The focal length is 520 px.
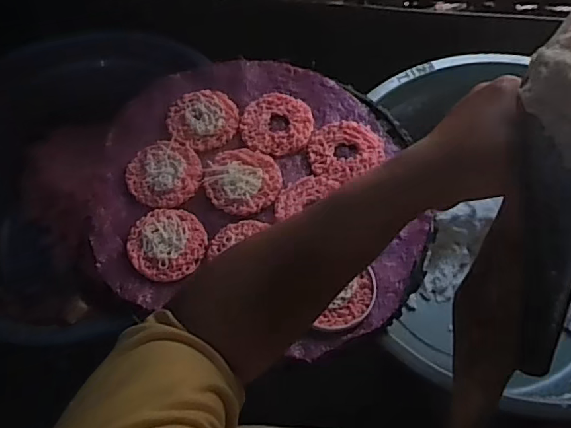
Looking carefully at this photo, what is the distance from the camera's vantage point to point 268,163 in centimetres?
57.0

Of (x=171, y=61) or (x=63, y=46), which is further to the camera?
(x=63, y=46)

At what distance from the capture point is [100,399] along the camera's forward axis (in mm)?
267

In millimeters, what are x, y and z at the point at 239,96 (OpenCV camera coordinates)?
(-55, -140, 618)

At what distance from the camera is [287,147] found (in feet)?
1.90

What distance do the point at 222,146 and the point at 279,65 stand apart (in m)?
0.13

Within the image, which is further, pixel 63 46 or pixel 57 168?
pixel 63 46

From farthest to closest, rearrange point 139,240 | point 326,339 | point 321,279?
point 139,240, point 326,339, point 321,279

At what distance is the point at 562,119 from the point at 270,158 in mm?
361

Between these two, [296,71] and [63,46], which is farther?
[63,46]

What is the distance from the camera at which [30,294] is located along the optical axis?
66.1cm

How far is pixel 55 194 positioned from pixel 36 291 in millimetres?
138

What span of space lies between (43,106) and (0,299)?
0.33 metres

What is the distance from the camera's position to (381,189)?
0.31m

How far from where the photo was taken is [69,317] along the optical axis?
49.1 cm

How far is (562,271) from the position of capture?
226 mm

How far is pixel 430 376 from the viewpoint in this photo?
478 millimetres

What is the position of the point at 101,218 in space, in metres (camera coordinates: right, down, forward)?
(-0.191, 0.004, 0.532)

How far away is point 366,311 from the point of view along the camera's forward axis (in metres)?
0.48

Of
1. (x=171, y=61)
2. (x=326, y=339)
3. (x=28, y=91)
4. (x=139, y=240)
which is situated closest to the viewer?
(x=326, y=339)

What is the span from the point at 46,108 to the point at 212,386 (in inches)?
26.20

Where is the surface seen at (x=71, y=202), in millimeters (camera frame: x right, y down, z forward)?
(-303, -17, 727)

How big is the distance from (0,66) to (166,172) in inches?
15.14
